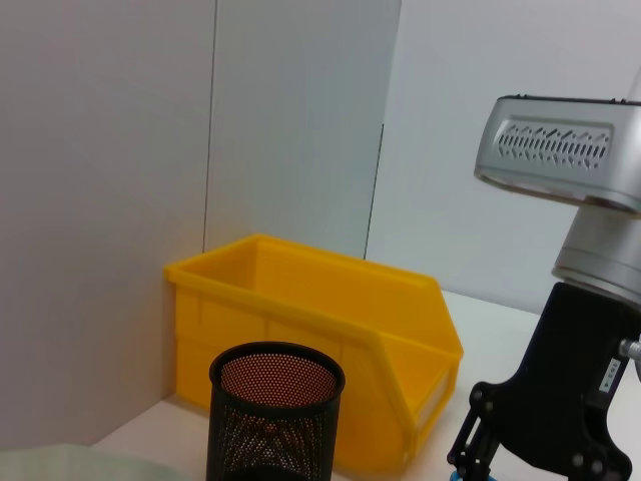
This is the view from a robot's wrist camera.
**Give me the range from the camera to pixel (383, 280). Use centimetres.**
~53.7 cm

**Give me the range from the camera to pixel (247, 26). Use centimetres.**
~50.0 cm

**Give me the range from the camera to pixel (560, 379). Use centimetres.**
~28.7 cm

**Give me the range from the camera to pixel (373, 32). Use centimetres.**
~73.7 cm

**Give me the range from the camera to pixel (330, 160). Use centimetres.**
~71.3 cm

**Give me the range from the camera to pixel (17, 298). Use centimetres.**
~35.6 cm

